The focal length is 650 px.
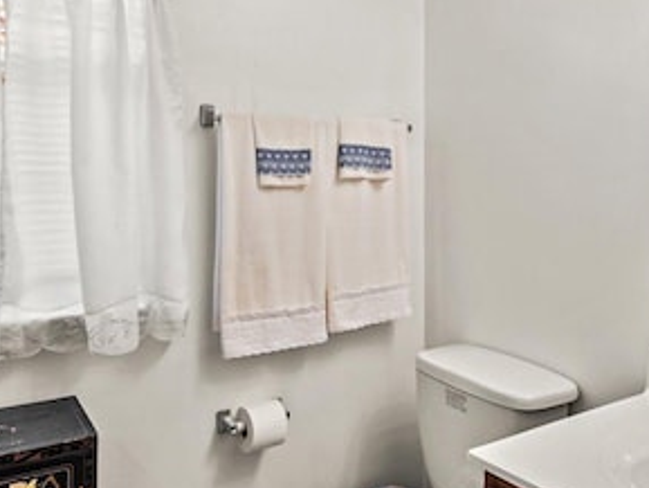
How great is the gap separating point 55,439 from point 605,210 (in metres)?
1.33

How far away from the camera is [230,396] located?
192 cm

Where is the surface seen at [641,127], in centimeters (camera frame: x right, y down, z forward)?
(75, -28, 144)

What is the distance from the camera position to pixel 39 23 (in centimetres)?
157

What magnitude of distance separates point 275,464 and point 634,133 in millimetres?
1366

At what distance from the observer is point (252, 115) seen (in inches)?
71.5

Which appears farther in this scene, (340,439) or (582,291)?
(340,439)

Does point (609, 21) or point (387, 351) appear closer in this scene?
point (609, 21)

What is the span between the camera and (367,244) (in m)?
2.02

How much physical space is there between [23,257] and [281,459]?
92 centimetres

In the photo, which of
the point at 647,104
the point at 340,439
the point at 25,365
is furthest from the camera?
the point at 340,439

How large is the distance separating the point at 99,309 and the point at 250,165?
20.3 inches

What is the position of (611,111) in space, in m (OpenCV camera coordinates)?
(0.71, -0.33, 1.51)

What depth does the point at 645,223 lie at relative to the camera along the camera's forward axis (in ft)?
4.74

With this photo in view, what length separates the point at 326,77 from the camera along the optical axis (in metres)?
2.00

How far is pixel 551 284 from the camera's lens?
172 cm

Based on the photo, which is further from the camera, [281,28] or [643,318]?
[281,28]

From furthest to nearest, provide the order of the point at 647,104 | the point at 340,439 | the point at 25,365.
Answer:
the point at 340,439, the point at 25,365, the point at 647,104

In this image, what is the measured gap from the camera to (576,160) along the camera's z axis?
63.7 inches

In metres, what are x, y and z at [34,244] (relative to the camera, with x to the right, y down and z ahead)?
(-0.65, -0.01, 1.61)

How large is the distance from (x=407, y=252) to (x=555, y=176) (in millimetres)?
602

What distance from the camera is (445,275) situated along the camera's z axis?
2137 millimetres

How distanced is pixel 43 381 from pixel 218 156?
68 centimetres
